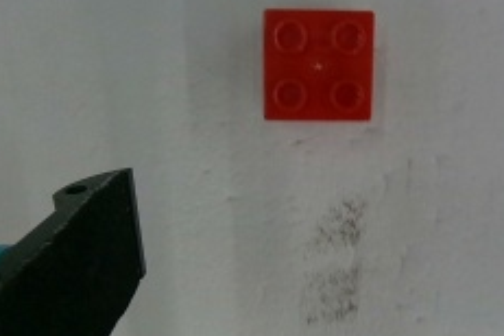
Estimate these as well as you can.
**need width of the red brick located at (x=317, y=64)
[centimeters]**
About 3.0 cm

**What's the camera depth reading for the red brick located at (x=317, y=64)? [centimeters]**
About 13.4 cm

